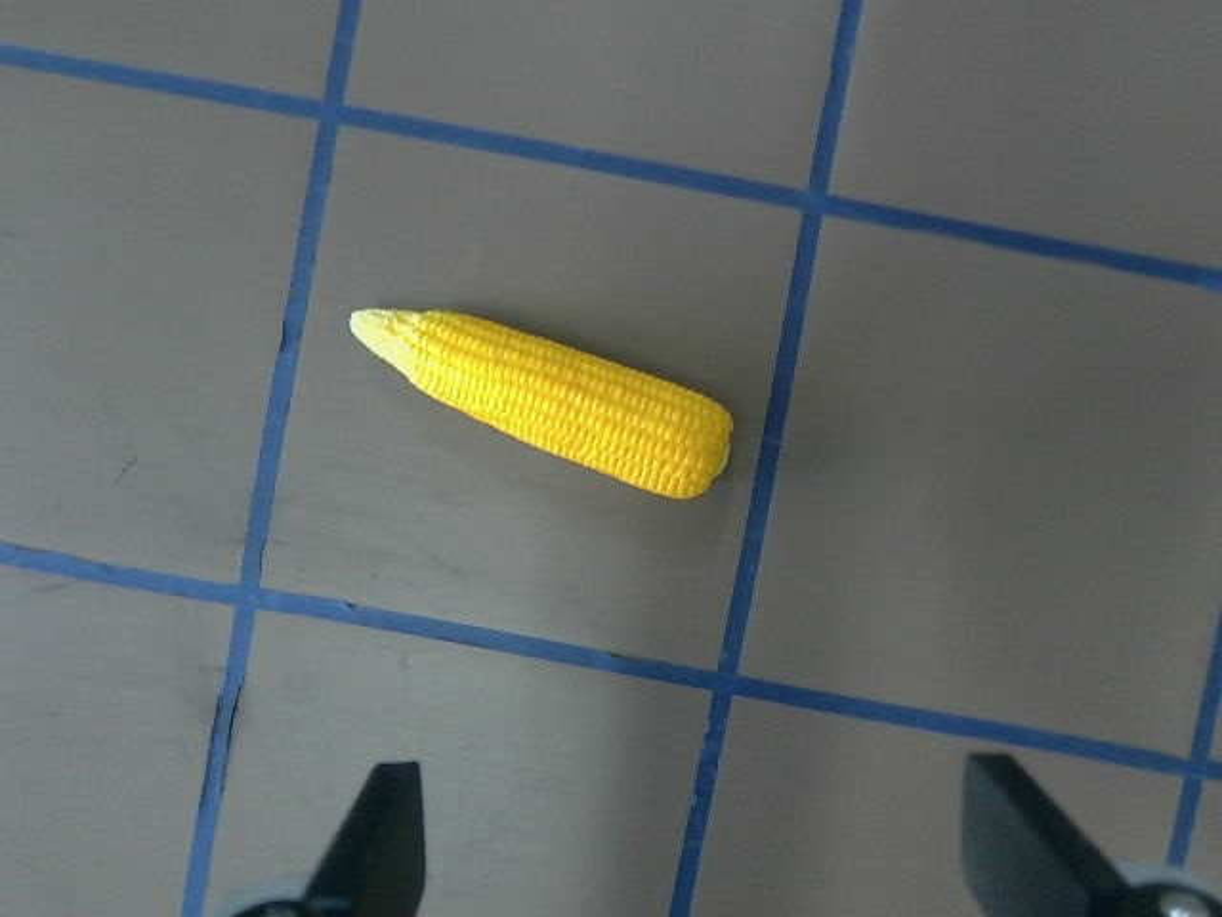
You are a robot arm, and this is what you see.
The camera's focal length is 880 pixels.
I'd like to know the width of the corn at pixel 621,421. (Unit: centimeters)
About 4.6 centimeters
The corn at pixel 621,421 — real length? (Unit: centimeters)
About 18.2 centimeters
Give me the depth of the corn at pixel 621,421. (Unit: centimeters)
About 38.8 centimeters
